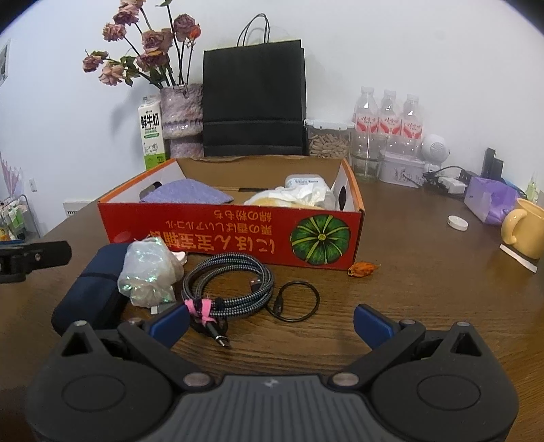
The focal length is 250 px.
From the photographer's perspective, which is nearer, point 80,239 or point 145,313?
point 145,313

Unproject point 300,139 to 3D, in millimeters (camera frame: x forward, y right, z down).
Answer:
(548, 64, -244)

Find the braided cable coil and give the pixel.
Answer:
[231,282]

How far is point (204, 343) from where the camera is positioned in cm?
19.0

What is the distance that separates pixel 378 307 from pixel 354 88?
0.585m

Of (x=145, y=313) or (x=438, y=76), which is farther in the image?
(x=438, y=76)

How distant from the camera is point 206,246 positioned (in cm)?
27.9

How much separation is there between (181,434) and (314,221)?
219mm

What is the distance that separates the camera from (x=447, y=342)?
0.066m

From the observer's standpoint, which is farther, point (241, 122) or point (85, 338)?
point (241, 122)

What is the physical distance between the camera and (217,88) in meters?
0.524

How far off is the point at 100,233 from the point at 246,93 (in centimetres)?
44.1

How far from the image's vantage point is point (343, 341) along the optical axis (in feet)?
0.623

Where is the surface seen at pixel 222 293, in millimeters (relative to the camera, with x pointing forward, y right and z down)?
(240, -48, 46)

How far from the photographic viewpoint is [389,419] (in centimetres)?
3.9

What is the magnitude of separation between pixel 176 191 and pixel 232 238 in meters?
0.161

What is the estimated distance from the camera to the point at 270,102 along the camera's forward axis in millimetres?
518

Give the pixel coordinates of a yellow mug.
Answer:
(524,231)

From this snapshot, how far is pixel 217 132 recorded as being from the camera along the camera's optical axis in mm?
581
